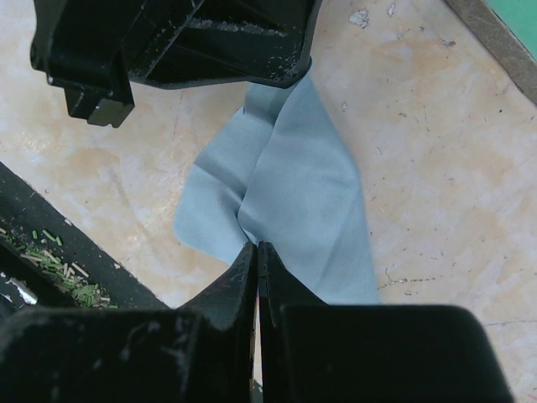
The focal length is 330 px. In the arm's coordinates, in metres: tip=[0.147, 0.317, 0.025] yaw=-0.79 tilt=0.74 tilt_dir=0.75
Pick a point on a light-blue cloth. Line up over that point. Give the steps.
Light-blue cloth: at (274, 180)
Spot straight below the gripper: (259, 242)
Error right in the image ≈ 0.006 m
Error up in the image ≈ 0.030 m
Image right, in the arm's axes = (cos(yaw), sin(yaw)) = (cos(-0.79), sin(-0.79)) = (0.704, -0.710)
Image up, in the arm's axes = (-sin(yaw), cos(yaw)) = (0.710, 0.704)
Move = error right · image right + error up · image up = 0.006 · (0.704, -0.710) + 0.030 · (0.710, 0.704) = (0.026, 0.017) m
Goal = tip + move = (0.147, 0.317) + (0.026, 0.017) = (0.173, 0.334) m
Length of the move = √(0.026² + 0.017²) = 0.031 m
Lined up to begin with (within 0.02 m)? 0.031 ≥ 0.02, so no
